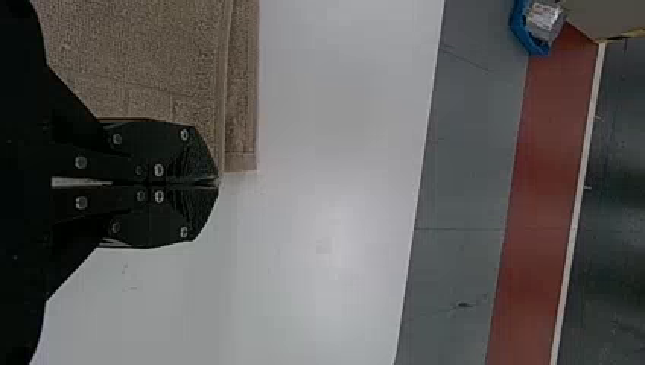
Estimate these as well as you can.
**Question:** What distance is the point at (556, 207) from the camera at in metres?
**Answer:** 2.20

**Question:** What is the depth value of the point at (542, 82) in metres?
**Answer:** 1.97

**Question:** Which is nearer to us in this shot, the point at (330, 49) or the point at (461, 256)?
**Answer:** point at (330, 49)

